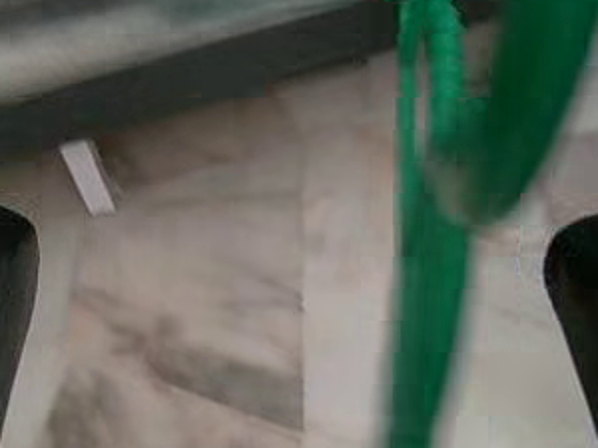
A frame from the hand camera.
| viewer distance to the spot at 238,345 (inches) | 38.0 |
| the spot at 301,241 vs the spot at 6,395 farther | spot at 301,241 |
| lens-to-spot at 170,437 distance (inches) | 35.4 |
